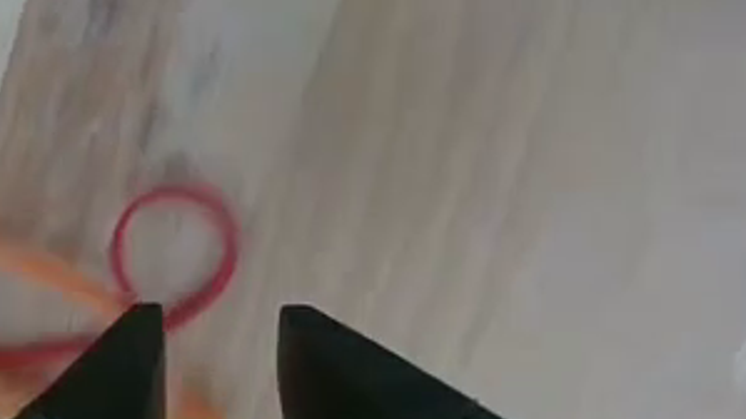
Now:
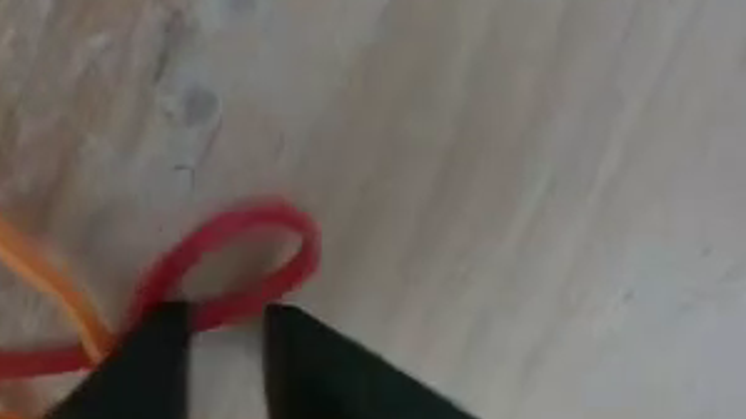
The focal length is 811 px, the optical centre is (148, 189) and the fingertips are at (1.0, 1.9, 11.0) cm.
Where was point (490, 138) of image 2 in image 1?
[403, 167]
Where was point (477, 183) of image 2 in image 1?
[399, 201]
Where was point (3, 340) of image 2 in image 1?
[50, 342]
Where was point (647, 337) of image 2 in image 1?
[559, 314]
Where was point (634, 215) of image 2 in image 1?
[529, 219]
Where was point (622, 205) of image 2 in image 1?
[518, 212]
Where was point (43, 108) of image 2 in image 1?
[62, 174]
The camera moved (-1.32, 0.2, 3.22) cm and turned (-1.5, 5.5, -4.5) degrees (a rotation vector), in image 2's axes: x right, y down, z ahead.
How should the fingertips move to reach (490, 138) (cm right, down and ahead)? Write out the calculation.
Same point in image 1: (403, 167)
Lens distortion: small
Corrected for the turn = (403, 167) rotated by (1.5, -5.5, 4.5) degrees = (322, 163)
Disparity in x = 322 - 490 = -168 px
Pixels from centre = 322 - 148 = 174 px
Depth = (focal length * move right - pixels from centre * move ahead) / disparity = (811 * (-1.32) - 174 * 3.22) / (-168) = (-1070.52 - 560.28) / (-168) = -1630.8 / (-168) = 9.7 cm
Right of the camera = (x - centre x) * depth / focal length = (490 - 148) * 9.7 / 811 = 4.1 cm
Down from the camera = (y - centre y) * depth / focal length = (138 - 189) * 9.7 / 811 = -0.6 cm
Offset = (right, down, depth) - fingertips = (4.1, -0.6, 9.7) - (1.0, 1.9, 11.0) = (3.1, -2.5, -1.3) cm
Would closing now pinch that exact spot? no
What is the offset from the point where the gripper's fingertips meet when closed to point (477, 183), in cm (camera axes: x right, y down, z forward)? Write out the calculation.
Same point in image 1: (399, 201)
Lens distortion: small
Corrected for the turn = (399, 201) rotated by (1.5, -5.5, 4.5) degrees = (315, 196)
Disparity in x = 315 - 477 = -162 px
Pixels from centre = 315 - 148 = 167 px
Depth = (focal length * move right - pixels from centre * move ahead) / disparity = (811 * (-1.32) - 167 * 3.22) / (-162) = (-1070.52 - 537.74) / (-162) = -1608.26 / (-162) = 9.9 cm
Right of the camera = (x - centre x) * depth / focal length = (477 - 148) * 9.9 / 811 = 4.0 cm
Down from the camera = (y - centre y) * depth / focal length = (183 - 189) * 9.9 / 811 = -0.1 cm
Offset = (right, down, depth) - fingertips = (4.0, -0.1, 9.9) - (1.0, 1.9, 11.0) = (3.0, -2.0, -1.1) cm
Would closing now pinch that exact spot? no
